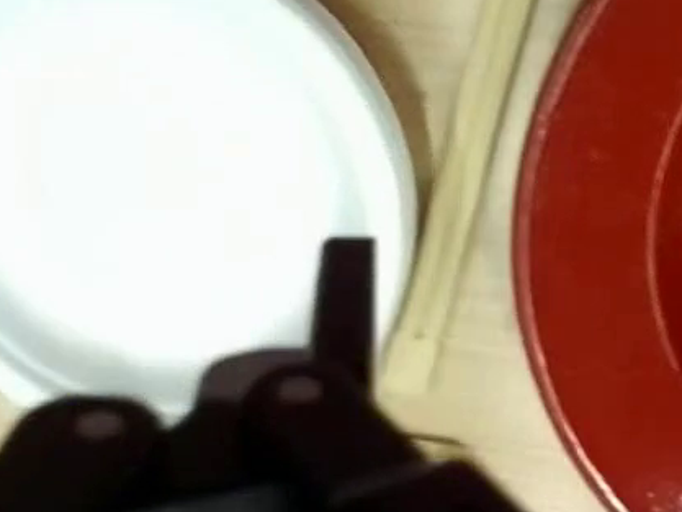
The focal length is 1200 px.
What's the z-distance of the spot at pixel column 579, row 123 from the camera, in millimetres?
281 millimetres
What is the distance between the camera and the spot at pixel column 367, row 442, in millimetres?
110 millimetres
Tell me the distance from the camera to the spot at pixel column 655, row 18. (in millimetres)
270 millimetres
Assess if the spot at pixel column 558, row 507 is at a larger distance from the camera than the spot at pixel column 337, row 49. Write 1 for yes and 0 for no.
1
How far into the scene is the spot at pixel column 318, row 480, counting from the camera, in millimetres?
104 millimetres
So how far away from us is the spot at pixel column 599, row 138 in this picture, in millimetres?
284 millimetres
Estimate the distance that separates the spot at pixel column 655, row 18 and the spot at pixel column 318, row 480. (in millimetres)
196 millimetres
